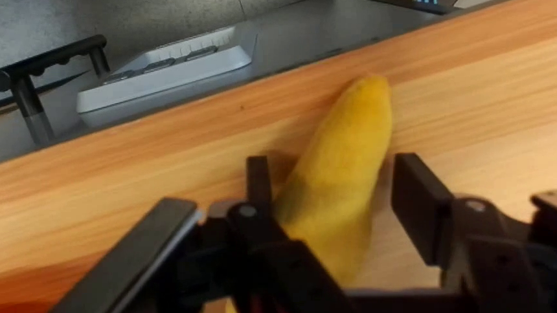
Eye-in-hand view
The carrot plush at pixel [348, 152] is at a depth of 15 centimeters.
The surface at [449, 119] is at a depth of 17 centimeters.
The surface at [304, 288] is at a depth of 9 centimeters.
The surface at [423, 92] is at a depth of 17 centimeters.
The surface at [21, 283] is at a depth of 20 centimeters.
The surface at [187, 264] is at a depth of 11 centimeters.
